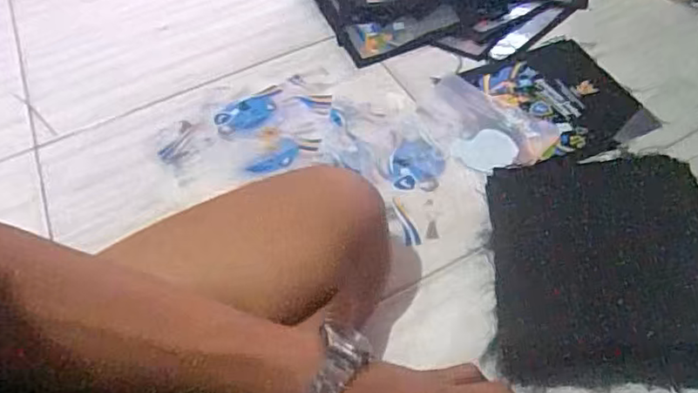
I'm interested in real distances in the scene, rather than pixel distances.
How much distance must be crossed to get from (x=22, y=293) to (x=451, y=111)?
42.5 centimetres

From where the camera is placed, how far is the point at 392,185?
0.61 m

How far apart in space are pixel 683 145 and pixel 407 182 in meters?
0.28

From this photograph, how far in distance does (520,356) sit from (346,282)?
152mm

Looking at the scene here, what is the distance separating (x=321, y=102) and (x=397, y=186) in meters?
0.16

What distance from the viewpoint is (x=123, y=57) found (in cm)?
84.3

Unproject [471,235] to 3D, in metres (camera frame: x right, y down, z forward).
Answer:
(0.112, 0.036, 0.549)

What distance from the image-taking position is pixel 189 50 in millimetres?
829

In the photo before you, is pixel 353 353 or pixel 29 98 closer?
pixel 353 353

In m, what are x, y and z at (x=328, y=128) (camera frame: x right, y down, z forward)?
(-0.020, -0.074, 0.676)

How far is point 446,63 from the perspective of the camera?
70.9 centimetres

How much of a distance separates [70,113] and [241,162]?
0.807 ft

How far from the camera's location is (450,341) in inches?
19.15

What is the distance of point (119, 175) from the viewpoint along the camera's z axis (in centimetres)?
70.5

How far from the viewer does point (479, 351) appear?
0.47m

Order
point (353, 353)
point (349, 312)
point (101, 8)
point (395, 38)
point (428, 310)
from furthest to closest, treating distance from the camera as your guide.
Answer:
point (101, 8), point (395, 38), point (428, 310), point (349, 312), point (353, 353)

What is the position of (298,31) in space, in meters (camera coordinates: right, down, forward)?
(-0.062, -0.213, 0.807)

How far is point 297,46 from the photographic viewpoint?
0.79 meters

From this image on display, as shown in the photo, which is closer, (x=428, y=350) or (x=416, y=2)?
(x=428, y=350)

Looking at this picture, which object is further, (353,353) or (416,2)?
(416,2)

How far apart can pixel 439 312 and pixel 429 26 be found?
0.39 meters

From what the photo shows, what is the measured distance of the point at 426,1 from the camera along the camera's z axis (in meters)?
0.76

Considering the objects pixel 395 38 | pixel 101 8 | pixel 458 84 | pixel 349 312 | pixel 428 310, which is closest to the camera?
pixel 349 312
